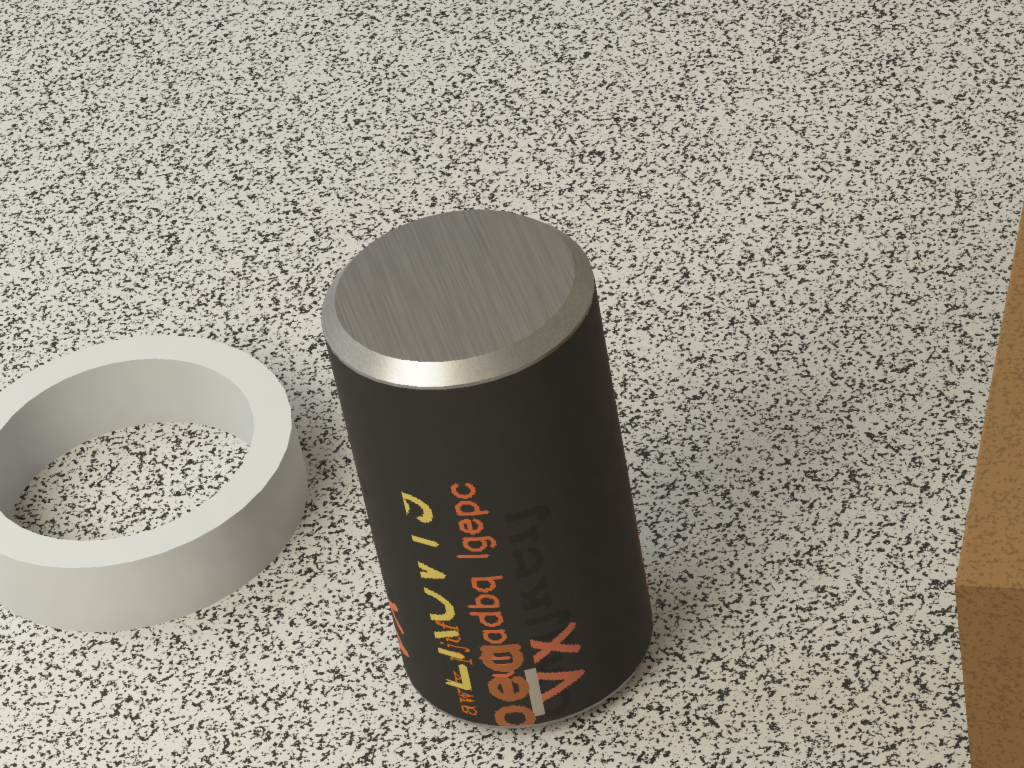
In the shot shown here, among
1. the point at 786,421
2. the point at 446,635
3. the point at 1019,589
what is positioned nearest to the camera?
the point at 1019,589

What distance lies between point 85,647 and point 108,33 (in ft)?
0.995

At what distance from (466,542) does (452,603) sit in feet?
0.074

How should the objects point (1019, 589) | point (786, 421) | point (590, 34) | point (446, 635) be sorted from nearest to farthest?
point (1019, 589), point (446, 635), point (786, 421), point (590, 34)

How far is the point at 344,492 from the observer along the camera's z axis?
2.988 ft

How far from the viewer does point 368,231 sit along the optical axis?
1.003m

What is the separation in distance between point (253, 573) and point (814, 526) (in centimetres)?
15.3

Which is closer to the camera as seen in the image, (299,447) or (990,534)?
(990,534)

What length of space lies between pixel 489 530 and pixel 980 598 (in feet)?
0.398

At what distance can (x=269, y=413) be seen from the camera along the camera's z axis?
0.904 metres

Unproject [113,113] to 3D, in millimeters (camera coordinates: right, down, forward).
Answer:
(-131, -89, 1075)

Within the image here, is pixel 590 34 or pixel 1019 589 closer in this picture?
pixel 1019 589

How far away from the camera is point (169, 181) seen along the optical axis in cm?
104.0

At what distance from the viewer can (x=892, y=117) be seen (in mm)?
1007

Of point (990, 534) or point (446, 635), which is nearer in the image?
point (990, 534)

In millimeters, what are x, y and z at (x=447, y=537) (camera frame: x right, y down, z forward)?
(-16, 37, 785)

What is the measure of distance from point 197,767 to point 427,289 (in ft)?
0.488

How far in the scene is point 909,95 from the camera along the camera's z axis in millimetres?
1015

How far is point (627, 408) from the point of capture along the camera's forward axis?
36.23 inches

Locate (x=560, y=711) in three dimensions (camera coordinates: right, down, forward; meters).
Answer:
(0.012, 0.083, 0.822)

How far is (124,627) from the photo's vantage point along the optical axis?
88.0 cm

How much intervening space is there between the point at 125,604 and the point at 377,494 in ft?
0.376

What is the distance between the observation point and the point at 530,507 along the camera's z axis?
77.9 centimetres
